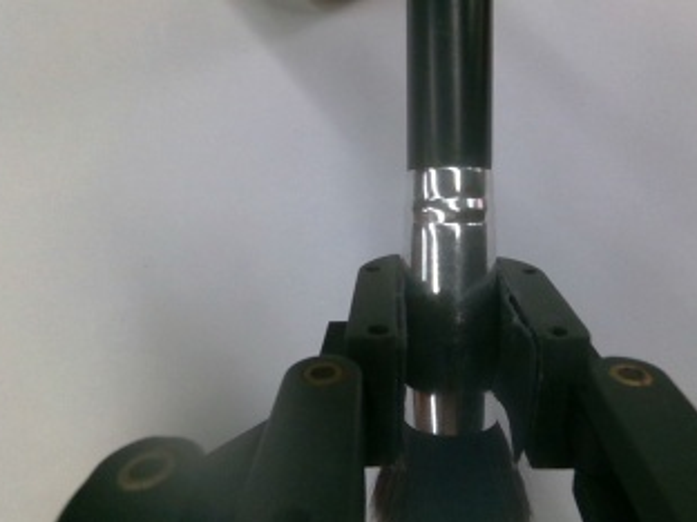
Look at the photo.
gripper opening for the silver ferrule at 452,239 (cm): 1.4
